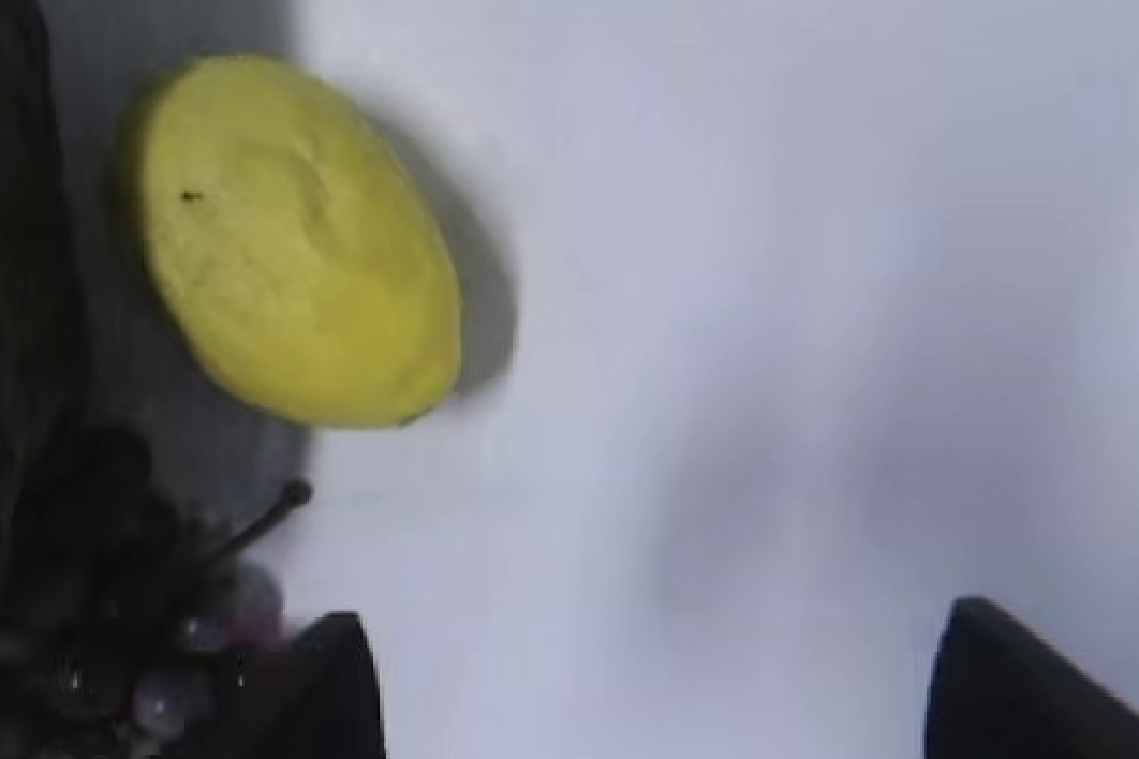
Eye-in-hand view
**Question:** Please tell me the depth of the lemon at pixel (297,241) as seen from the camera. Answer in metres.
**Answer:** I'd say 0.195 m.

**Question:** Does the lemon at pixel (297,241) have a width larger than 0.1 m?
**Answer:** Nope.

